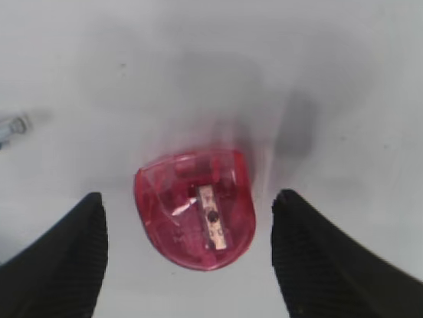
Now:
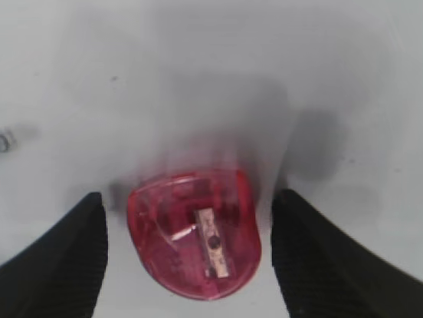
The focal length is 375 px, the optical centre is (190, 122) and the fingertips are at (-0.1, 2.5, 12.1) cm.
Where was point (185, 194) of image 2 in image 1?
[186, 171]
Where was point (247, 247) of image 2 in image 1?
[243, 221]
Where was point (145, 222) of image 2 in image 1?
[150, 198]
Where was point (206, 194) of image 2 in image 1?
[206, 172]
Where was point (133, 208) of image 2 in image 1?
[139, 185]
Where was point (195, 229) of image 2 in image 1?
[195, 203]
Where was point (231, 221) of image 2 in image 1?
[228, 196]
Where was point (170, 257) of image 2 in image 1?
[173, 229]
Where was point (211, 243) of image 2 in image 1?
[210, 217]
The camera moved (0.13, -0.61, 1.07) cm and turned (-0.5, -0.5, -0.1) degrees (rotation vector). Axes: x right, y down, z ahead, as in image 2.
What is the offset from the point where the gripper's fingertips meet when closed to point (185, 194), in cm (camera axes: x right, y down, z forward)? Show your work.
Same point in image 1: (186, 171)
Lens distortion: small
Without the rotation = (186, 171) rotated by (0.5, 0.5, 0.1) degrees = (189, 168)
Disparity in y = 168 - 194 = -26 px
Pixels from centre = 168 - 122 = 46 px
Depth = (focal length * move down - pixels from centre * move ahead) / disparity = (375 * (-0.61) - 46 * 1.07) / (-26) = (-228.75 - 49.22) / (-26) = -277.97 / (-26) = 10.7 cm
Right of the camera = (x - centre x) * depth / focal length = (185 - 190) * 10.7 / 375 = -0.1 cm
Down from the camera = (y - centre y) * depth / focal length = (194 - 122) * 10.7 / 375 = 2.1 cm
Offset = (right, down, depth) - fingertips = (-0.1, 2.1, 10.7) - (-0.1, 2.5, 12.1) = (0.0, -0.4, -1.4) cm
Between the fingers? maybe
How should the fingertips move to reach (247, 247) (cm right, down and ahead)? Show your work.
Same point in image 1: (243, 221)
Lens distortion: small
Without the rotation = (243, 221) rotated by (0.5, 0.5, 0.1) degrees = (246, 218)
Disparity in y = 218 - 247 = -29 px
Pixels from centre = 218 - 122 = 96 px
Depth = (focal length * move down - pixels from centre * move ahead) / disparity = (375 * (-0.61) - 96 * 1.07) / (-29) = (-228.75 - 102.72) / (-29) = -331.47 / (-29) = 11.4 cm
Right of the camera = (x - centre x) * depth / focal length = (247 - 190) * 11.4 / 375 = 1.7 cm
Down from the camera = (y - centre y) * depth / focal length = (247 - 122) * 11.4 / 375 = 3.8 cm
Offset = (right, down, depth) - fingertips = (1.7, 3.8, 11.4) - (-0.1, 2.5, 12.1) = (1.8, 1.3, -0.7) cm
Between the fingers? yes
